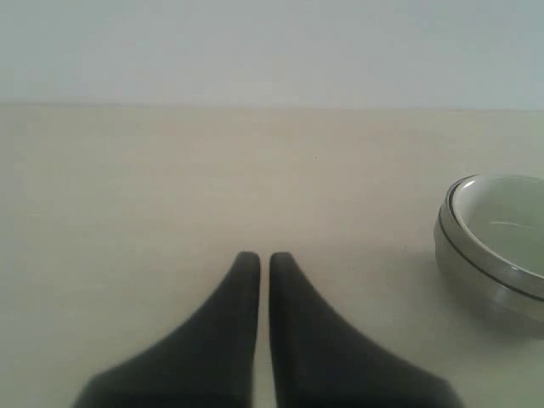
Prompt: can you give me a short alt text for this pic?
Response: a silvery bowl partly cut off at the right edge of a mostly empty tan surface, with dark gripper fingers in front.

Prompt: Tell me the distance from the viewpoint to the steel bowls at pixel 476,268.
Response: 27.8cm from the camera.

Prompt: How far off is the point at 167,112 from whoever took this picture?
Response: I'd estimate 64.8cm.

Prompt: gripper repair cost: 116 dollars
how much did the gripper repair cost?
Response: the gripper repair cost 116 dollars.

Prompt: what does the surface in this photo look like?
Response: it's a plain, smooth surface in a light tan colour.

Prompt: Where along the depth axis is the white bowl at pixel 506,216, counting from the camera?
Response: Depth: 33.6cm.

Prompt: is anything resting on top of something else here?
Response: yes, a silvery bowl is resting on the flat surface.

